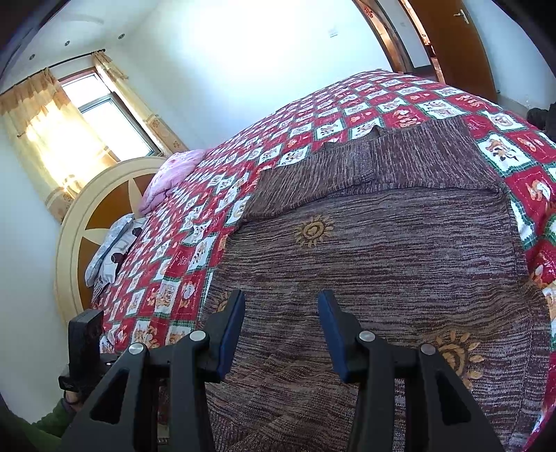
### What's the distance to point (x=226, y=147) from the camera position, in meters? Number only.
1.272

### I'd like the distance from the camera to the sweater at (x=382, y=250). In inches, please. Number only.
7.7

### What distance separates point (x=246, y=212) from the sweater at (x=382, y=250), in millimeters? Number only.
254

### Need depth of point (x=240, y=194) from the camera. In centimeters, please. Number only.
49.1

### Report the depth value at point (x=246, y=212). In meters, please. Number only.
0.382

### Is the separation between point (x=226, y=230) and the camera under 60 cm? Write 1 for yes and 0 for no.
1

